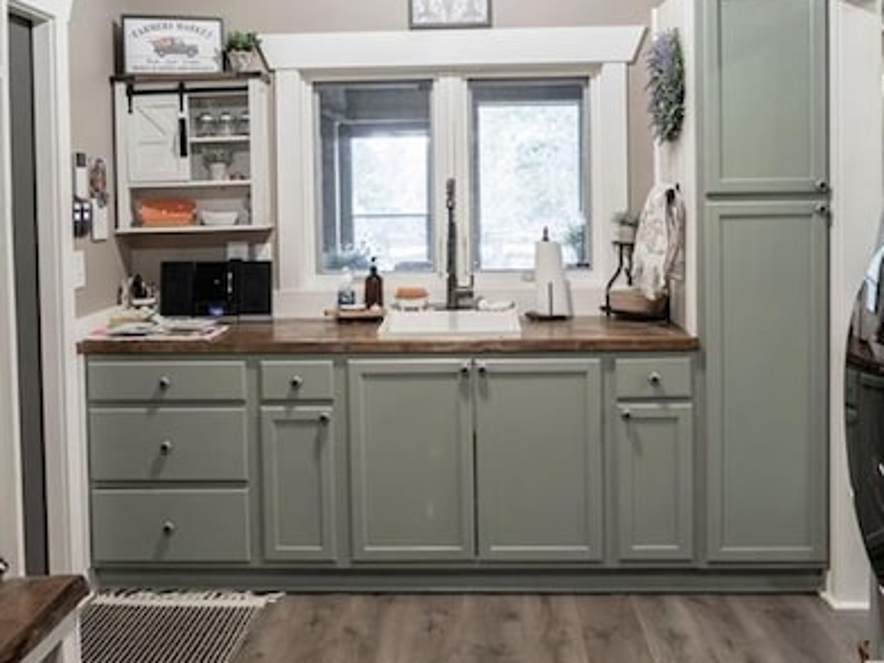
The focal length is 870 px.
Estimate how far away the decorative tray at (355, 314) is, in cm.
341.2
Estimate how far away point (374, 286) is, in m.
3.549
